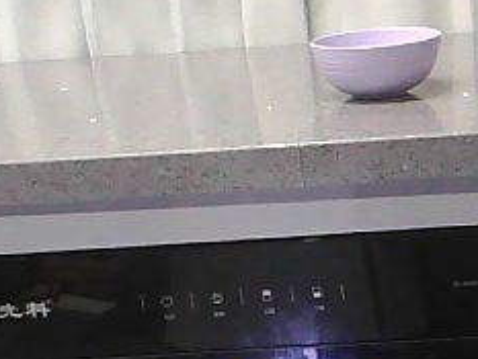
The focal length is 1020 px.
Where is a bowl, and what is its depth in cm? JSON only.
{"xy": [378, 62], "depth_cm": 97.1}
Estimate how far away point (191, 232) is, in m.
0.916
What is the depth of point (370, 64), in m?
0.974
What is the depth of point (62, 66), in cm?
141.0
